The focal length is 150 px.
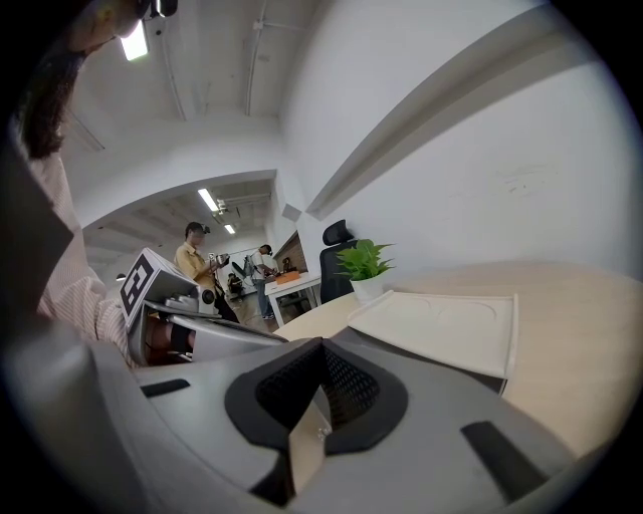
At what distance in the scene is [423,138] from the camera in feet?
1.704

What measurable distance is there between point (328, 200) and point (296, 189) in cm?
51.5

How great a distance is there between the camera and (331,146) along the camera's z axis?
0.937 metres

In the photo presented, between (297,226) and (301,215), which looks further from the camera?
(297,226)

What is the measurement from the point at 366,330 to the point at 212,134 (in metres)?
2.577

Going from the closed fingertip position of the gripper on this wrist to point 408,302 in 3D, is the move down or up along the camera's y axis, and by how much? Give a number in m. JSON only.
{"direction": "down", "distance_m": 0.032}

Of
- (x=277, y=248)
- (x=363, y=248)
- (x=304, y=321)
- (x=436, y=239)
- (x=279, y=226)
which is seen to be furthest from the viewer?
(x=277, y=248)

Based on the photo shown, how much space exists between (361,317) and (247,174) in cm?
201.3

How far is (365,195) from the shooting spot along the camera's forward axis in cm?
100.3

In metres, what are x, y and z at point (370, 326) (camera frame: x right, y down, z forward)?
(0.080, 0.112, 0.228)

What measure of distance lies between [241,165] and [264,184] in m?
1.962

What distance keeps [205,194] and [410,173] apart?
12.313 feet

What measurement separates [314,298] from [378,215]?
1.425 metres

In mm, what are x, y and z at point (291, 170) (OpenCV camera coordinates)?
(-374, -1119, 1738)

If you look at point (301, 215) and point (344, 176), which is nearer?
point (344, 176)

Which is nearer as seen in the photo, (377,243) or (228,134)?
(377,243)

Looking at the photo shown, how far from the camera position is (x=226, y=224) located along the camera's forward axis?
4.929 m

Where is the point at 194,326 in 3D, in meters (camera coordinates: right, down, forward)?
(-0.095, 0.051, 0.087)

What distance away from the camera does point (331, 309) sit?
1.901 ft

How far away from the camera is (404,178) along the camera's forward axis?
694 mm

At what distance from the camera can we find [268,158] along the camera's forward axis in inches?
65.26

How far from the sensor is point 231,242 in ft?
18.722

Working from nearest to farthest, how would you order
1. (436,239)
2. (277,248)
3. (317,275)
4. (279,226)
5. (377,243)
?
(436,239)
(377,243)
(317,275)
(279,226)
(277,248)

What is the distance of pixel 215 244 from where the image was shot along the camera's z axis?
17.963 feet

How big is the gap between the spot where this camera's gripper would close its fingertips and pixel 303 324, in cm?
42.3

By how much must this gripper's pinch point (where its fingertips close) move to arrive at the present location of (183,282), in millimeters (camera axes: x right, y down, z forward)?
(-146, -26, 25)

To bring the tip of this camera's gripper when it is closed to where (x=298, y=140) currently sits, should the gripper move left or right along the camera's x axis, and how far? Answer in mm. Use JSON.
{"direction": "left", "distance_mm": 230}
